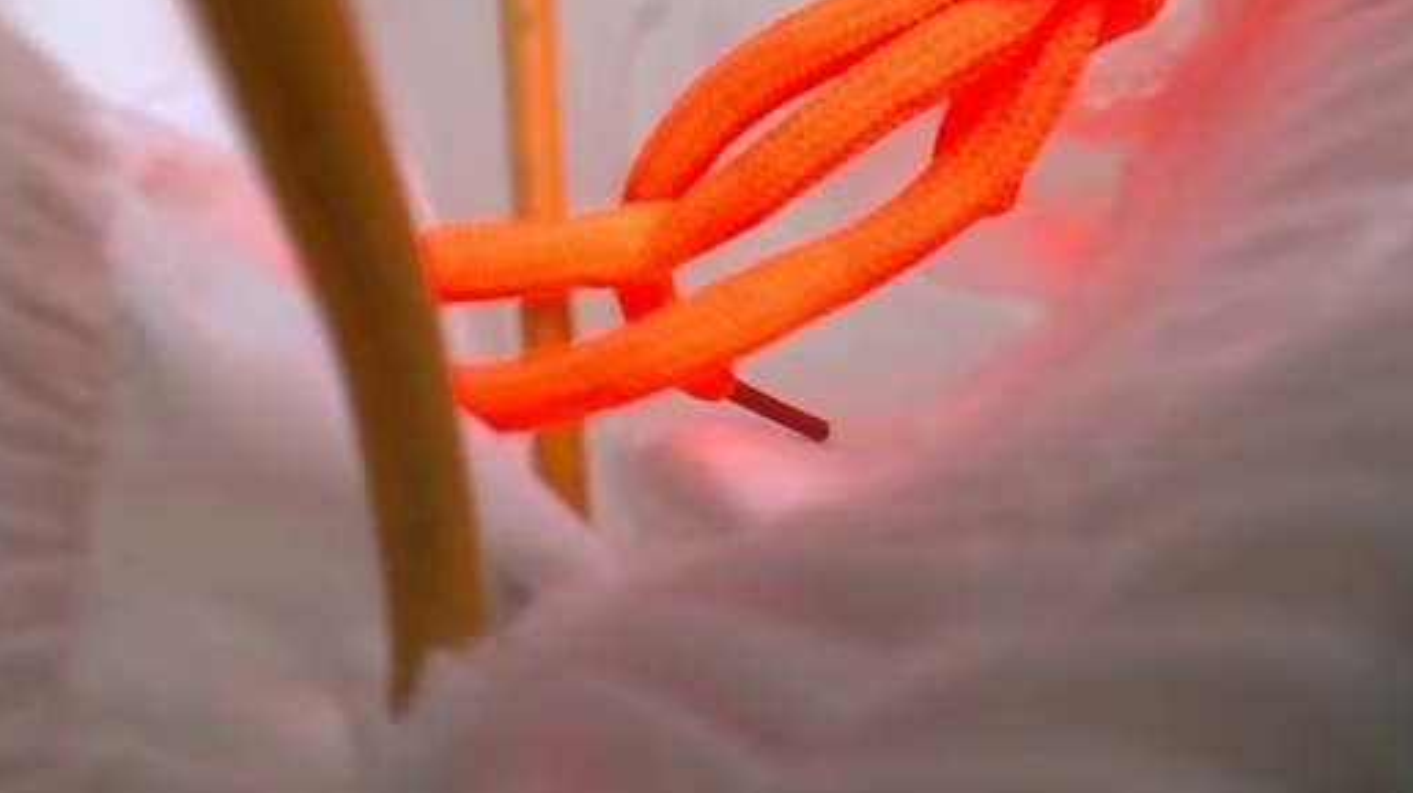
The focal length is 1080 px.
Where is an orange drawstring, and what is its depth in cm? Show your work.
Position in the image: (986, 26)
Edges: (809, 9), (974, 221)
Apparent span = sqrt((974 - 809)**2 + (221 - 9)**2) = 269 px
Physical span ~ 3.1 cm
Depth = focal length * physical span / apparent span = 1080 * 3.1 / 269 = 12.4 cm
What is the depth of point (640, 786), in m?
0.08
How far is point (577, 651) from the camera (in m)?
0.10
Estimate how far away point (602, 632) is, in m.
0.10
